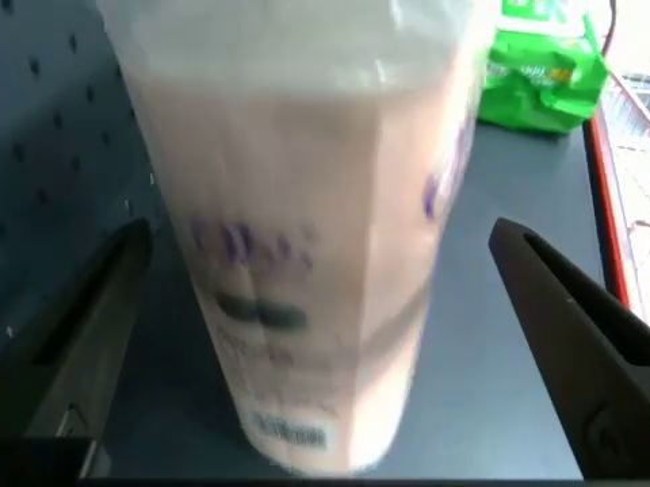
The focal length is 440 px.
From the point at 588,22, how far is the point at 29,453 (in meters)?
0.476

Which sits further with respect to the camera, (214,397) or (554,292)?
(214,397)

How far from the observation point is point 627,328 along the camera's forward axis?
8.6cm

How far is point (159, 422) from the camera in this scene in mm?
222

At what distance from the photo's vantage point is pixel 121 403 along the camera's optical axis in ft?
0.748

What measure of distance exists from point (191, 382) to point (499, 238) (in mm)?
186

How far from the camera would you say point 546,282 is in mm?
99

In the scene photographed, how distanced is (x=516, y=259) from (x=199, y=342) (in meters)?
0.198

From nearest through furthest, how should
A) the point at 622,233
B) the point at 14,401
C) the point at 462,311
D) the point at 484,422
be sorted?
1. the point at 14,401
2. the point at 484,422
3. the point at 462,311
4. the point at 622,233

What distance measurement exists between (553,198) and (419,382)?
19.1cm

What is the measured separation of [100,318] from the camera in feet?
0.285

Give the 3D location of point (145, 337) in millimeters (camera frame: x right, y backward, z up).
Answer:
(-108, -255, -56)

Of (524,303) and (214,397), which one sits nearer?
(524,303)

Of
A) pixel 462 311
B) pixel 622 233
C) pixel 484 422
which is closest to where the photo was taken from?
pixel 484 422

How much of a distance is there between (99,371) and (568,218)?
1.071 feet

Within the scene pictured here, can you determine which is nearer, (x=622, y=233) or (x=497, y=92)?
(x=622, y=233)

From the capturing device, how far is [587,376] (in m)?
0.085

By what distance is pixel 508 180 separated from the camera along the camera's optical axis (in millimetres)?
357

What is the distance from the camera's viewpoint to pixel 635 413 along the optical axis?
0.241 feet

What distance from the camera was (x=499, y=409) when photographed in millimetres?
228

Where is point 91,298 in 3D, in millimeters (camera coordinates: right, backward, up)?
(-49, -89, -12)

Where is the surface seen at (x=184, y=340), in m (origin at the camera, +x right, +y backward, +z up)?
(-0.084, -0.257, -0.058)

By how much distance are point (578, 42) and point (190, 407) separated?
39.6 centimetres
